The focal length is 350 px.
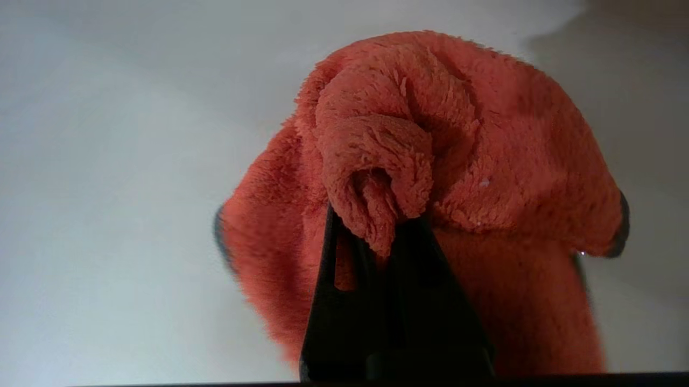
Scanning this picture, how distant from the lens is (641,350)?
12.0 cm

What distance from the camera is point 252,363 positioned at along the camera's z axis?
0.130 m

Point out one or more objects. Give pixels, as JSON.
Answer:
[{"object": "towel", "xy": [457, 135]}]
